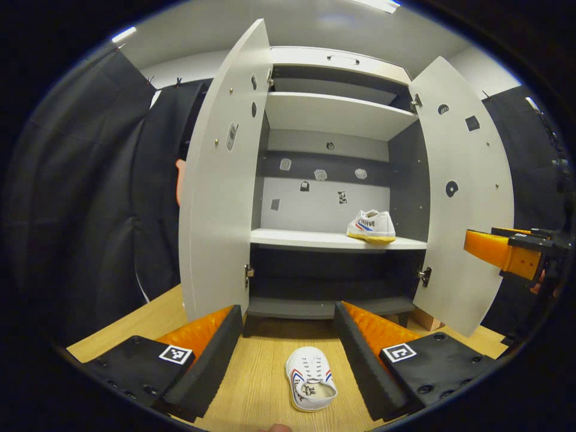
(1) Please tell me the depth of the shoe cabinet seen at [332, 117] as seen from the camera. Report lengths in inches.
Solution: 20.7 inches.
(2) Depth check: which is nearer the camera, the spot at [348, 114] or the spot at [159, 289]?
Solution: The spot at [348, 114].
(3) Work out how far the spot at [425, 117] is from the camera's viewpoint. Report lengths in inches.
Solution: 14.5 inches.
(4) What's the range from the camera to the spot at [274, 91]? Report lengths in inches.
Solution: 22.8 inches.
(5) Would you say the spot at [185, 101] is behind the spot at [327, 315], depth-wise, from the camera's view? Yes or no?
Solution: Yes.
